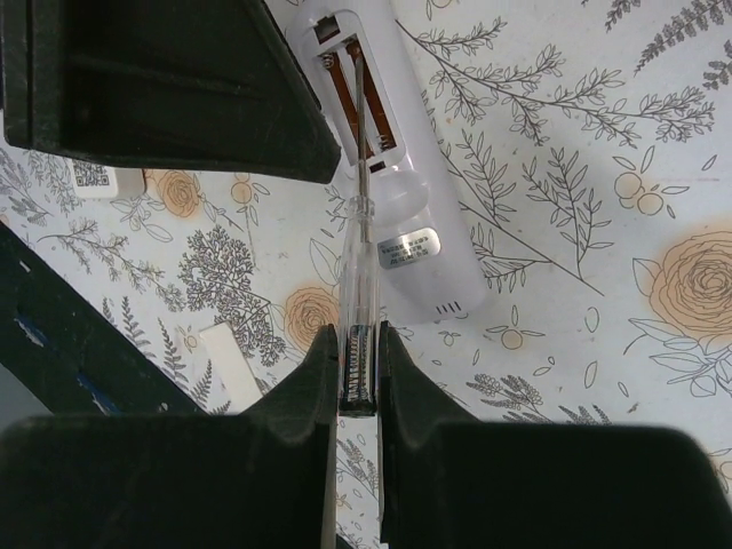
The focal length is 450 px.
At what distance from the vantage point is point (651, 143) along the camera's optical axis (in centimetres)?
16.0

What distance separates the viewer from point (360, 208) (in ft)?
0.496

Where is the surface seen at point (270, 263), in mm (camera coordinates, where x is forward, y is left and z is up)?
(237, 50, 8)

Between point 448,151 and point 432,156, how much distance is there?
0.39 inches

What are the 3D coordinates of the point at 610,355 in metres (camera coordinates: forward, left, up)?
(0.184, -0.101, -0.031)

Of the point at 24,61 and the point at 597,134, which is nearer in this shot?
the point at 24,61

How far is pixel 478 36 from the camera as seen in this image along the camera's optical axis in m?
0.172

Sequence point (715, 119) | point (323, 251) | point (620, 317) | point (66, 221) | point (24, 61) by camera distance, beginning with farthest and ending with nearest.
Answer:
point (66, 221) > point (323, 251) > point (620, 317) > point (715, 119) > point (24, 61)

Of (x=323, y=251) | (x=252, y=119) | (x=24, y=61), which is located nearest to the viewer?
(x=24, y=61)

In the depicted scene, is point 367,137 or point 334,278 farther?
point 334,278

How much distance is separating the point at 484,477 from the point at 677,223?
171 mm

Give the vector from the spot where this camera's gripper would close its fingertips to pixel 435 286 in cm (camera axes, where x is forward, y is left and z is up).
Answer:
(4.8, -3.1, 1.6)

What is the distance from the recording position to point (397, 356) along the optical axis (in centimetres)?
11.5

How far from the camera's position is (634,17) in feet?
0.500

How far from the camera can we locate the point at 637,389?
183 mm

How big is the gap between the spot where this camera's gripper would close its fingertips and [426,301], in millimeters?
60

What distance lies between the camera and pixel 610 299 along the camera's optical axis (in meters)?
0.178

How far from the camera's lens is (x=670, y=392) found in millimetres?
179

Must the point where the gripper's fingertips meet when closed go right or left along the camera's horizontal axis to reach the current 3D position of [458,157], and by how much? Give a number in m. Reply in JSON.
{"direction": "right", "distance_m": 0.039}

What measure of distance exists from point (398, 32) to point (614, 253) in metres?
0.123

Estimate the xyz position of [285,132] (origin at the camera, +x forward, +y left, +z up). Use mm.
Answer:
(132, 24, 44)

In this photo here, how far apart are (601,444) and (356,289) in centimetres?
11.5

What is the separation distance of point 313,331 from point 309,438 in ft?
0.585

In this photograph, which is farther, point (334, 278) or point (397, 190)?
point (334, 278)

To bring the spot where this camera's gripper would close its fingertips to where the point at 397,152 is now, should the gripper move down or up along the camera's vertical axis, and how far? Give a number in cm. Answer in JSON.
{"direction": "up", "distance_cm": 7.0}

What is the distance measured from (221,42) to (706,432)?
8.67 inches

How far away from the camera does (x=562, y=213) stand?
17.7cm
